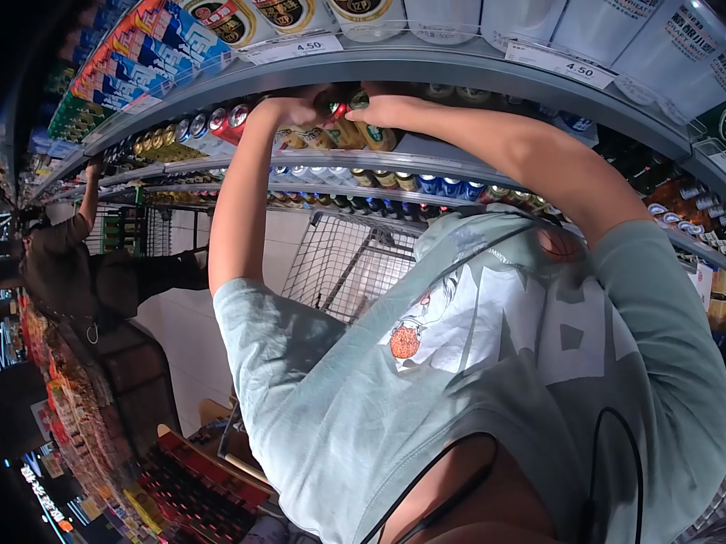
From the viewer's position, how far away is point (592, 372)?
123 millimetres

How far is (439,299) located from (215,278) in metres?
0.272

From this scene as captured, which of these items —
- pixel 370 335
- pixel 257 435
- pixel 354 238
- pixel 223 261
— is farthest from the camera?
pixel 354 238

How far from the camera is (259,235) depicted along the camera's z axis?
0.352 m

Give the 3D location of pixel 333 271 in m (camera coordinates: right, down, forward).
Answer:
(-0.115, -0.004, 1.062)

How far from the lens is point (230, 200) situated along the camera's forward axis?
316mm

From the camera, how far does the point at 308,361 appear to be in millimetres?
279

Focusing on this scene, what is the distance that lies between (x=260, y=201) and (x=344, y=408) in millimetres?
271

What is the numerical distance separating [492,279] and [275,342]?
0.766ft

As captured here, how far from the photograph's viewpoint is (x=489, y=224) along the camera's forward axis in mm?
363

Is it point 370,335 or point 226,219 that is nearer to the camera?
point 370,335

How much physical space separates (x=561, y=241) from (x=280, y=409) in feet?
1.160

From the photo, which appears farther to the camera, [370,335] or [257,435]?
[370,335]

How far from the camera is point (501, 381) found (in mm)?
157

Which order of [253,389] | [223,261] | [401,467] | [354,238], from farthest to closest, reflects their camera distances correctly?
[354,238] → [223,261] → [253,389] → [401,467]

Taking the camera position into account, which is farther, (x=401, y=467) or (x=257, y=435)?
(x=257, y=435)

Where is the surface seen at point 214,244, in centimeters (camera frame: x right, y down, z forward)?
(-19.3, -3.7, 32.1)

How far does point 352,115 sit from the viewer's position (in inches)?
15.36

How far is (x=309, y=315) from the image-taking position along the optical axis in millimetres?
326

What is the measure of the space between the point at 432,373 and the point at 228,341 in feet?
0.724

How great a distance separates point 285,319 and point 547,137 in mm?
322

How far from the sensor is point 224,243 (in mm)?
316

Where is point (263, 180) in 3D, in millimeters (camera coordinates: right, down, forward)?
(-135, -122, 343)
